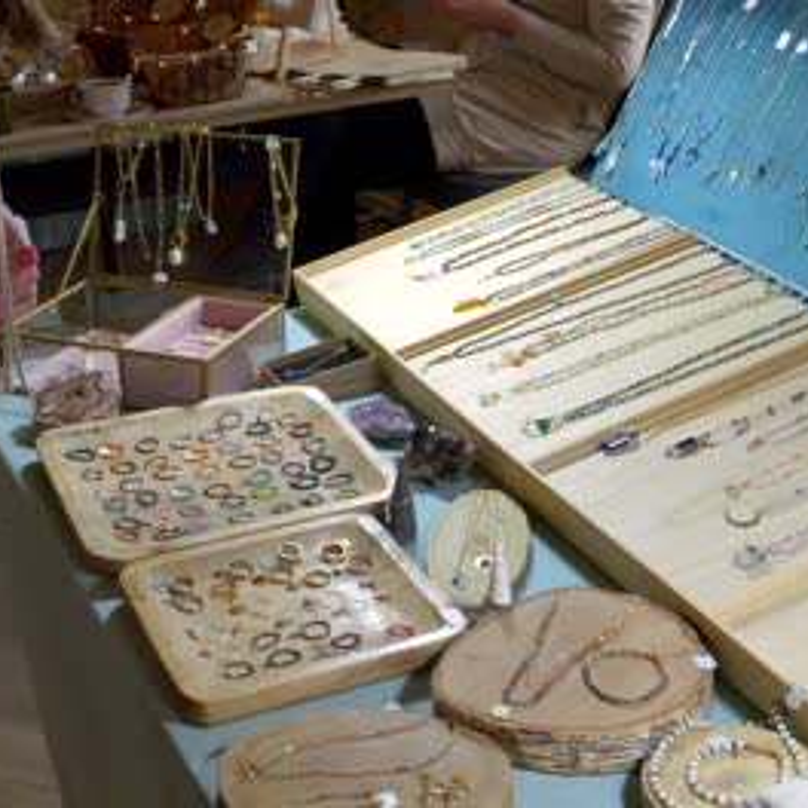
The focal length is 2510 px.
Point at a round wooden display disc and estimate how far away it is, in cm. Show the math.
Location: (576, 680)
Edges: (436, 687), (711, 674)
Span in pixels = √((711 − 436)² + (687 − 674)²) = 275 px
Physical span ≈ 19.2 cm
Distance from the camera = focal length × physical span ÷ span in pixels = 2510 × 19.2 ÷ 275 = 175.2 cm
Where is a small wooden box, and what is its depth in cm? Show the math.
Location: (289, 616)
Edges: (145, 628), (451, 604)
Span in pixels = √((451 − 145)² + (628 − 604)²) = 307 px
Physical span ≈ 22.7 cm
Distance from the camera = focal length × physical span ÷ span in pixels = 2510 × 22.7 ÷ 307 = 185.6 cm
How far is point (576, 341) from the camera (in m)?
2.200
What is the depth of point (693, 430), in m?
2.015
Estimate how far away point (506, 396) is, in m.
2.123
